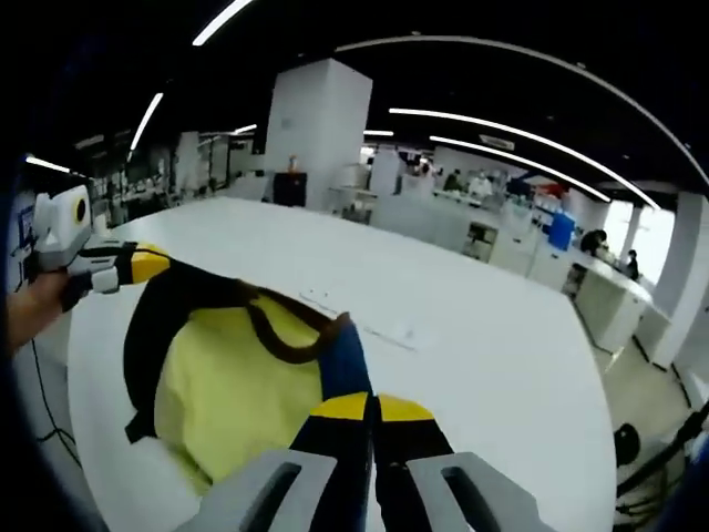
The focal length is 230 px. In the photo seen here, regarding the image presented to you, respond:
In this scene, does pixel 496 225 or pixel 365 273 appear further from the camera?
pixel 496 225

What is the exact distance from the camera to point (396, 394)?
0.998ft

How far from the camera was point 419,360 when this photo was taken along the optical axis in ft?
1.202

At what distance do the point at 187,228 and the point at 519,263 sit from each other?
2.382m

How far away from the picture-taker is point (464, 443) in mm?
233

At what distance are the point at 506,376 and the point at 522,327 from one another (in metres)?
0.198

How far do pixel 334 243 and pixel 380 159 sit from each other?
186.4cm

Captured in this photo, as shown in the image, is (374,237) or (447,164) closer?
(374,237)

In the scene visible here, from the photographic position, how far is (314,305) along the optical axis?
1.527ft

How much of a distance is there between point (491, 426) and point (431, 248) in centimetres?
71.2

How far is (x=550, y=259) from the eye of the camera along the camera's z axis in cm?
161.6

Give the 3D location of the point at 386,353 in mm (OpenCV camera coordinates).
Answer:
(33, 113, 376)

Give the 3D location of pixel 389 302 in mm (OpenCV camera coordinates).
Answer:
(51, 39, 513)

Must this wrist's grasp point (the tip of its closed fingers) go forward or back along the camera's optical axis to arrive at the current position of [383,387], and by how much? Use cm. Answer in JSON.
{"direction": "forward", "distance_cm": 18.5}

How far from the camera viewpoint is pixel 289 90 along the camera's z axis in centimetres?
250.3

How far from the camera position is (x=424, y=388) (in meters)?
0.316

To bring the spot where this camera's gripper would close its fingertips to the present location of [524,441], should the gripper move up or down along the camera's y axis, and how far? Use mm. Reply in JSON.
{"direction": "down", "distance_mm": 167}

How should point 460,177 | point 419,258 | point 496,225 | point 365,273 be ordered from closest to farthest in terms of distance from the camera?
point 365,273
point 419,258
point 496,225
point 460,177

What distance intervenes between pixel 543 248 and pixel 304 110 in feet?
10.915

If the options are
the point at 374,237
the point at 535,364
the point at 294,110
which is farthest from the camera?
the point at 294,110

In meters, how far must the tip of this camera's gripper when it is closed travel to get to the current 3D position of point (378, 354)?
0.251

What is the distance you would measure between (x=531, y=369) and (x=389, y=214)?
0.900 metres

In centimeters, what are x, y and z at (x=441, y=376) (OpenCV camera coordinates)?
(11.9, 14.5, 33.9)

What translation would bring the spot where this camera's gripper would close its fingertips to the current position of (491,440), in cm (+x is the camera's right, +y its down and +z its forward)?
(15.7, 15.5, 10.5)

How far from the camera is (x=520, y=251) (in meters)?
1.755

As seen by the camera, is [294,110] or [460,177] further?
[460,177]

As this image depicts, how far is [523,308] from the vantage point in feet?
1.815
